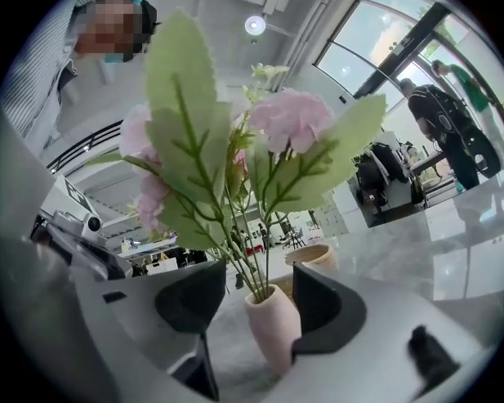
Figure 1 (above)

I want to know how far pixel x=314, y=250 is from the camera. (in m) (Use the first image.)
0.303 m.
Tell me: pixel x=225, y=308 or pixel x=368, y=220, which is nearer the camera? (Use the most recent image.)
Pixel x=225, y=308.
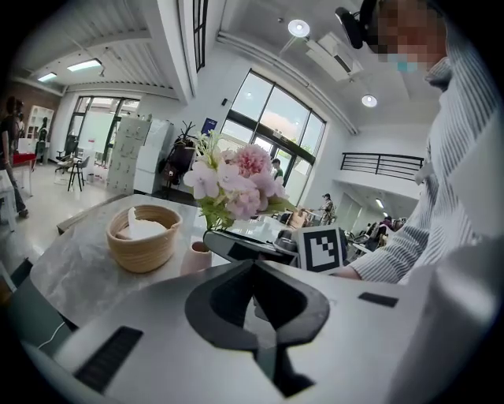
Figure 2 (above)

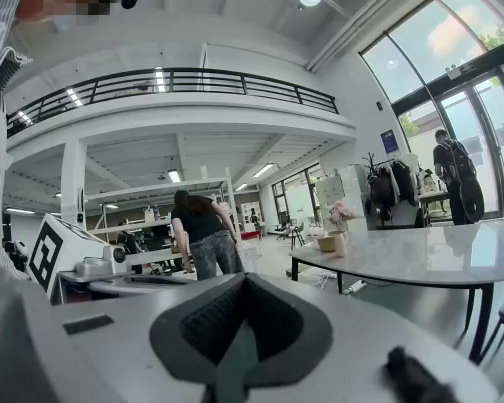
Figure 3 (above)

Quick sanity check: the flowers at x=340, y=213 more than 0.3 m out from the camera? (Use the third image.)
Yes.
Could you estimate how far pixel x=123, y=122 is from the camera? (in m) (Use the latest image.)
1.504 m.
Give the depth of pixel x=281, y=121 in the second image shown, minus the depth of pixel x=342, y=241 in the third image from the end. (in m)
3.035 m.
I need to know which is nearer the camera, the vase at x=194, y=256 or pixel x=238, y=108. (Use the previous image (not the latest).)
The vase at x=194, y=256.
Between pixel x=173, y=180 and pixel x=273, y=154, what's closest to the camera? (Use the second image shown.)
Pixel x=173, y=180.
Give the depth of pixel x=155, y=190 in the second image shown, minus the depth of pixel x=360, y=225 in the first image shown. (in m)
0.350 m.
